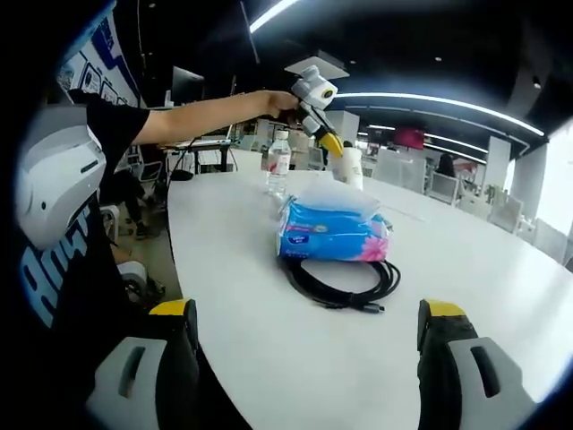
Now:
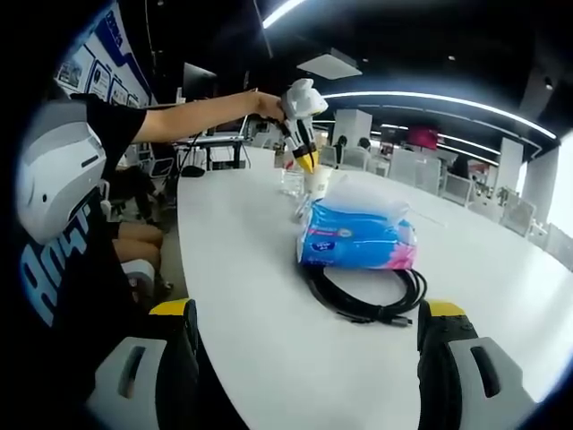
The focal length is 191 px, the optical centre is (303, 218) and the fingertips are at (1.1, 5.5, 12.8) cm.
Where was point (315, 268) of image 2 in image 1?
[293, 260]
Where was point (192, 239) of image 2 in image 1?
[183, 238]
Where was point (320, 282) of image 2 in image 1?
[298, 273]
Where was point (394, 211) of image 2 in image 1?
[367, 208]
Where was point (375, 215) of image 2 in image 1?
[349, 212]
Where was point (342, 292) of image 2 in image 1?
[317, 281]
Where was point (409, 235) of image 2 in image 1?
[382, 229]
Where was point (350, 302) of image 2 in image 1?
[324, 289]
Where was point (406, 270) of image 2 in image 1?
[379, 262]
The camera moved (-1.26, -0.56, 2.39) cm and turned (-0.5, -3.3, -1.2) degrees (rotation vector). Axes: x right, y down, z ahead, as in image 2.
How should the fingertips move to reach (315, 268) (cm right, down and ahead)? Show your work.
Same point in image 1: (293, 260)
Lens distortion: small
Without the rotation = (293, 260) rotated by (0.5, 3.3, 1.2) degrees = (303, 258)
Disparity in x = 303 − 315 = -12 px
Pixels from centre = 303 − 303 = 0 px
Depth = (focal length × move right − pixels from centre × move ahead) ÷ disparity = (191 × (-1.26) − 0 × 2.39) ÷ (-12) = (-240.66 − 0) ÷ (-12) = -240.66 ÷ (-12) = 20.1 cm
Right of the camera ≈ 1.4 cm
Down from the camera ≈ 5.4 cm
From the fingertips = (right, down, depth) − fingertips = (1.4, 5.4, 20.1) − (1.1, 5.5, 12.8) = (0.3, -0.1, 7.3) cm
Is that point where the fingertips would close? no
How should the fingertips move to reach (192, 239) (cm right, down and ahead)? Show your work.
Same point in image 1: (183, 238)
Lens distortion: too large to triangulate
Depth by eye ≈ 24.0 cm
Right of the camera ≈ -15.9 cm
Down from the camera ≈ 3.1 cm
From the fingertips = (right, down, depth) − fingertips = (-15.9, 3.1, 24.0) − (1.1, 5.5, 12.8) = (-17.0, -2.4, 11.2) cm
Is that point where the fingertips would close? no
